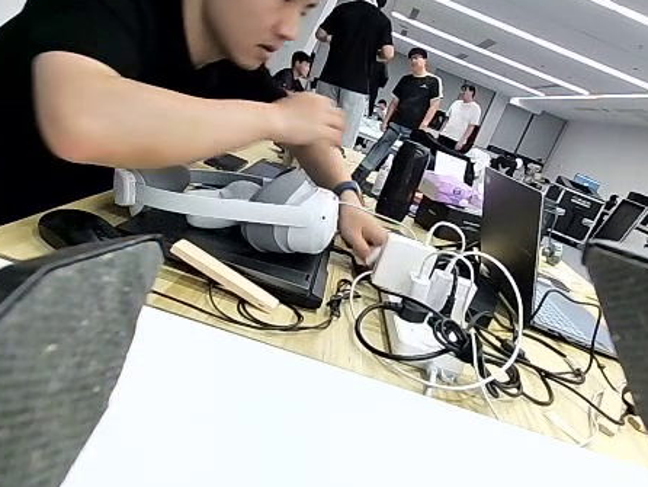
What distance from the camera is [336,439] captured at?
0.36 meters

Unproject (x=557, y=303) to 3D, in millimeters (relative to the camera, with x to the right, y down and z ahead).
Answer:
(512, 131, 917)

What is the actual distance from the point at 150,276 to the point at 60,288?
0.02 m

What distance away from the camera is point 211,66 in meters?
0.76

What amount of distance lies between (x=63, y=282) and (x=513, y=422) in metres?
0.51

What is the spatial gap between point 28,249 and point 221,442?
0.30m

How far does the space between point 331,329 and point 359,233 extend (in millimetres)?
206

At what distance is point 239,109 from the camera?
21.20 inches

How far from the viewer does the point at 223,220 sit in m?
0.59

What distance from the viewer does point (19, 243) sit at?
48.9 centimetres

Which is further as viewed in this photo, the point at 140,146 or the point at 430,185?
the point at 430,185

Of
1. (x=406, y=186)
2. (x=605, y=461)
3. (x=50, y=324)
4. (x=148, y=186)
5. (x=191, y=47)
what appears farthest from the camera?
(x=406, y=186)

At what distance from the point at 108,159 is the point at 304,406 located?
1.083ft

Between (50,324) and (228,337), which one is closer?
(50,324)

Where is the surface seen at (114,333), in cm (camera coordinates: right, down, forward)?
(-3.5, 1.5, 8.0)

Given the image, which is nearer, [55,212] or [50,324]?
[50,324]

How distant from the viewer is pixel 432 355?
0.49 metres

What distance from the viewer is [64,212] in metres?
0.52

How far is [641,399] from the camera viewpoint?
69 mm

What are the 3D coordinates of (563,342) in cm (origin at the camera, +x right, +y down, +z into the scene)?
(42.2, 17.5, 73.8)

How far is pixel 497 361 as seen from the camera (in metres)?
0.51

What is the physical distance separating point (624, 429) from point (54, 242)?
2.291 feet

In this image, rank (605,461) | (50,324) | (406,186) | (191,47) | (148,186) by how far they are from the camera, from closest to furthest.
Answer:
(50,324), (605,461), (148,186), (191,47), (406,186)
